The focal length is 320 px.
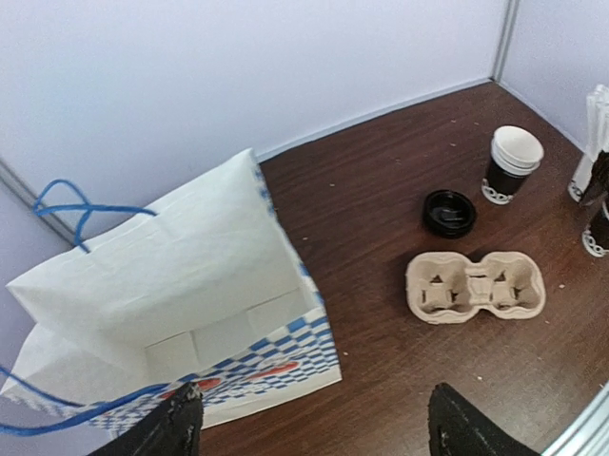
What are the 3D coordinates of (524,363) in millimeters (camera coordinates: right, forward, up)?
(308, 372, -184)

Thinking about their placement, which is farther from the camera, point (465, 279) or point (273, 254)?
point (465, 279)

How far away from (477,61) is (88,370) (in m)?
1.032

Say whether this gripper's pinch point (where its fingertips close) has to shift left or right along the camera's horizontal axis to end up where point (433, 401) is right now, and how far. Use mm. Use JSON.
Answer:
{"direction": "right", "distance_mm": 38}

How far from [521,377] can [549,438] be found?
10.7 cm

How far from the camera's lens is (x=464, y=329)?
41.5cm

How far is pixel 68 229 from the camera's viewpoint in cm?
55.1

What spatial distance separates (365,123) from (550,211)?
0.433 meters

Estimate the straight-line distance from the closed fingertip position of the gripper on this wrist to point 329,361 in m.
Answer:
0.201

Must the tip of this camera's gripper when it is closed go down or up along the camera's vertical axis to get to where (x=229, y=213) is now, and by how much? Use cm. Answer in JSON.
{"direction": "up", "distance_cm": 7.5}

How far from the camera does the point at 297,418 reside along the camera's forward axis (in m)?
0.379

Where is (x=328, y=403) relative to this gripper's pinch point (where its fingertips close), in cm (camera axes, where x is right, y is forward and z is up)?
(2.0, 29.3, -16.7)

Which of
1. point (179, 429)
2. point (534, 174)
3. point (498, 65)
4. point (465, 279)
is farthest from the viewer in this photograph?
point (498, 65)

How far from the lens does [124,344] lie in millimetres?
390

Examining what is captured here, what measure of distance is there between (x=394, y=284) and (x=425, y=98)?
0.512 metres

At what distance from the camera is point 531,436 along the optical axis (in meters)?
0.313

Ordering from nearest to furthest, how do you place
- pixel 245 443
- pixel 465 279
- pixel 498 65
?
pixel 245 443
pixel 465 279
pixel 498 65

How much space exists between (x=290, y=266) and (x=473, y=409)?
35.5 centimetres

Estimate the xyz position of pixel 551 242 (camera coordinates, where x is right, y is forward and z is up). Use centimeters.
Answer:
(42.9, 46.7, -1.0)

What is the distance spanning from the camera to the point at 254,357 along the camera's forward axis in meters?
0.182

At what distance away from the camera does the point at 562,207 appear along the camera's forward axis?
0.502 metres

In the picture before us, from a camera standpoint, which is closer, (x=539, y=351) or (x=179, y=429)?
(x=179, y=429)

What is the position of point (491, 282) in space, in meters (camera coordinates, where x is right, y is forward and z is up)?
(0.277, 0.443, -0.070)

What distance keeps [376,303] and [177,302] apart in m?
0.277

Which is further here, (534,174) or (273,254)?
(534,174)

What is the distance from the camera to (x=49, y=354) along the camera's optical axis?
0.657ft

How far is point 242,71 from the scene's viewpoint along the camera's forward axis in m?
0.506
